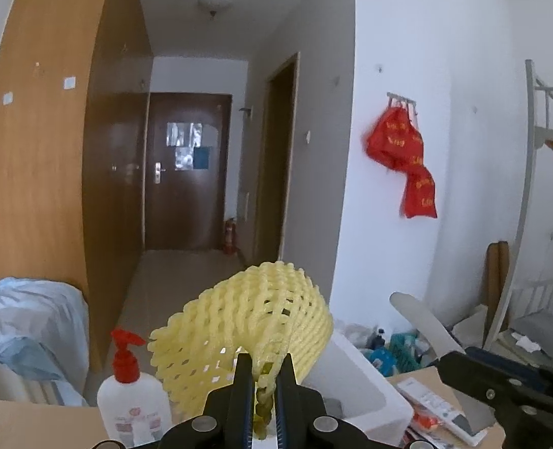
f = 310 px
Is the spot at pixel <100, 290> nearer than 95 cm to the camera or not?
no
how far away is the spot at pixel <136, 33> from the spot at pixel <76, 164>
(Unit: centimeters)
154
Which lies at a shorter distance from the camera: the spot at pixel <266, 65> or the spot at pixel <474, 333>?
spot at pixel <474, 333>
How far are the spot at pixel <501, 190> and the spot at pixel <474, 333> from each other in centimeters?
106
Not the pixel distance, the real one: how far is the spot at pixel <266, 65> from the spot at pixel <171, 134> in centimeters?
143
